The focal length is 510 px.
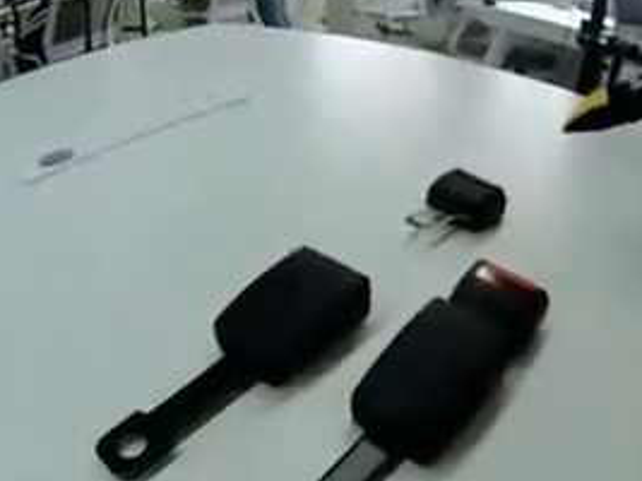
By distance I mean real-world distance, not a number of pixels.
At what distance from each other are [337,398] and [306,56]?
27.30 inches

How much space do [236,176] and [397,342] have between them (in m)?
0.244

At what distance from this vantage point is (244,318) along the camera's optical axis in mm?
246

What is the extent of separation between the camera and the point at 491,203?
368 mm

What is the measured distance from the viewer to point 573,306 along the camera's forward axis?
0.298 meters

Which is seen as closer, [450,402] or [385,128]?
[450,402]

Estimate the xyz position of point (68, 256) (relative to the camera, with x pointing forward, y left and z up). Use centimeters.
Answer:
(32.7, 17.6, -0.8)

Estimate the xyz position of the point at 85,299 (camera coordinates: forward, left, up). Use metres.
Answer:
(0.290, 0.145, -0.034)

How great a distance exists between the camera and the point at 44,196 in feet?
1.319

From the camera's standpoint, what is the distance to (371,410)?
0.206m

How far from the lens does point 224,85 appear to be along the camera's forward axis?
65.4 centimetres

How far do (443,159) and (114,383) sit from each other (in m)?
0.353

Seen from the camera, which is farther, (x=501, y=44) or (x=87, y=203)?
(x=501, y=44)

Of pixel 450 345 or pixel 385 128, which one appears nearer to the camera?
pixel 450 345

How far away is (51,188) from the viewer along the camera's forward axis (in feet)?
1.350

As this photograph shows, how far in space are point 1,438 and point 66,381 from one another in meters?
0.048

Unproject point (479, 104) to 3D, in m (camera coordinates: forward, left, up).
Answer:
(0.631, -0.207, 0.180)

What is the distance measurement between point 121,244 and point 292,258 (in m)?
0.138

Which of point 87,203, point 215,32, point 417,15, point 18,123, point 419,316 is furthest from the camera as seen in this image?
point 417,15

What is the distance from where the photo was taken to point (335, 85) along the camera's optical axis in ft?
2.175

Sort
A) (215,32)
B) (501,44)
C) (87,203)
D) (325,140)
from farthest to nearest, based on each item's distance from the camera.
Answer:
(501,44), (215,32), (325,140), (87,203)

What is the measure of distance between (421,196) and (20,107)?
584 millimetres

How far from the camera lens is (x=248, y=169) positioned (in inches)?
17.25
